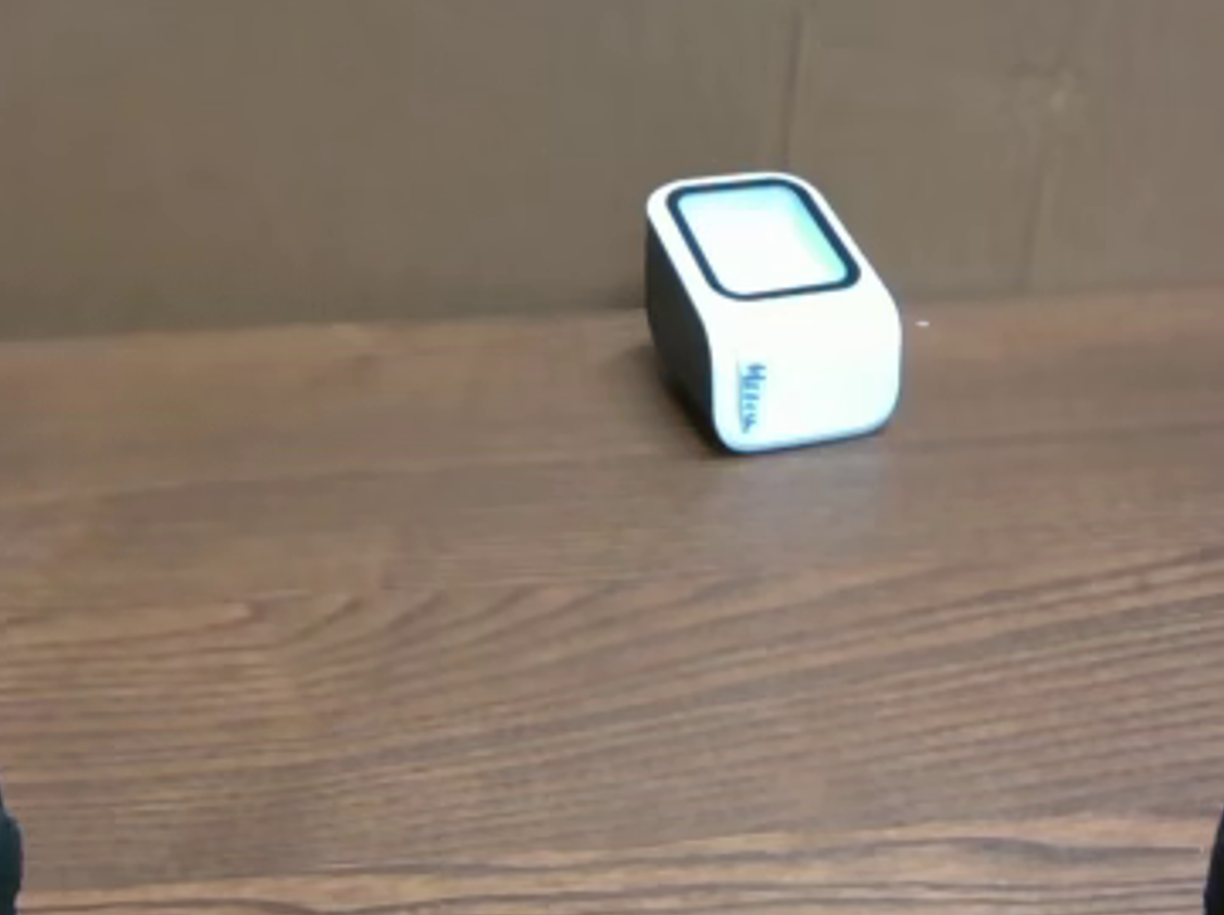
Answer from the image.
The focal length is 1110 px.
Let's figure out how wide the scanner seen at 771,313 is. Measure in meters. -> 0.107 m
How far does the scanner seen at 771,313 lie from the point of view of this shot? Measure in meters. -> 0.466 m
